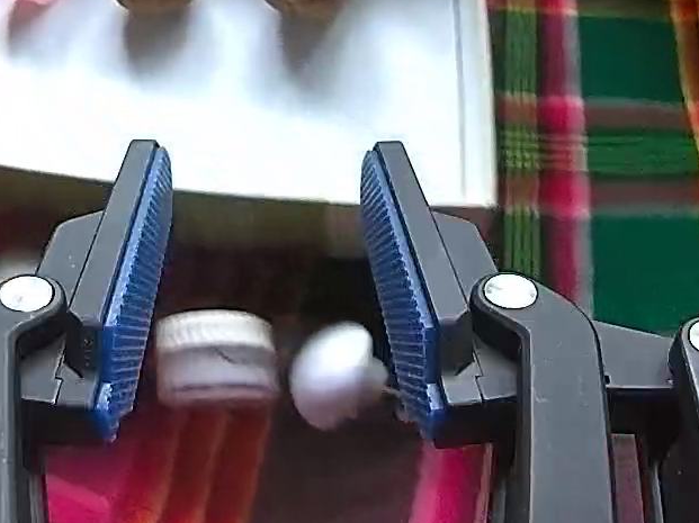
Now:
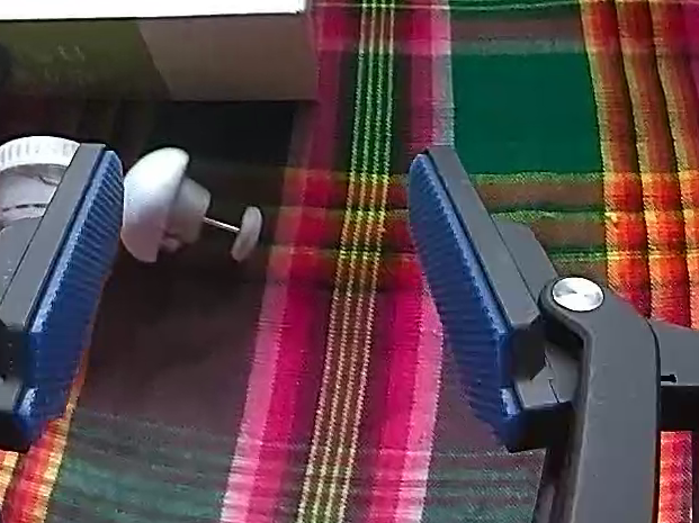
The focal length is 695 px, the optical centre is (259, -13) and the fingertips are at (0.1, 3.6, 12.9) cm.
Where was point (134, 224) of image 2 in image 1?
[319, 400]
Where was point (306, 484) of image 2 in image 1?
out of view
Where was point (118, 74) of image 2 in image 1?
[287, 244]
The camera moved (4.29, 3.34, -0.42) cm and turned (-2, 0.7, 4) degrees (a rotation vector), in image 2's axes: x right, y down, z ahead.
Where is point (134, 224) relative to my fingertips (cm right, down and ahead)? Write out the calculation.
In image 1: (319, 400)
Lens distortion: too large to triangulate
Depth ≈ 13.5 cm
Right of the camera ≈ -2.6 cm
Down from the camera ≈ 4.9 cm
Offset = (right, down, depth) - fingertips = (-2.6, 4.9, 13.5) - (0.1, 3.6, 12.9) = (-2.7, 1.3, 0.6) cm
Between the fingers? maybe
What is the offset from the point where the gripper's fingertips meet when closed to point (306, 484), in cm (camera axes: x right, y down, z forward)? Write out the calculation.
In image 1: out of view, so can't triangulate
Depth ≈ 11.2 cm
Right of the camera ≈ 0.9 cm
Down from the camera ≈ 9.9 cm
Offset = (right, down, depth) - fingertips = (0.9, 9.9, 11.2) - (0.1, 3.6, 12.9) = (0.8, 6.3, -1.7) cm
Between the fingers? no
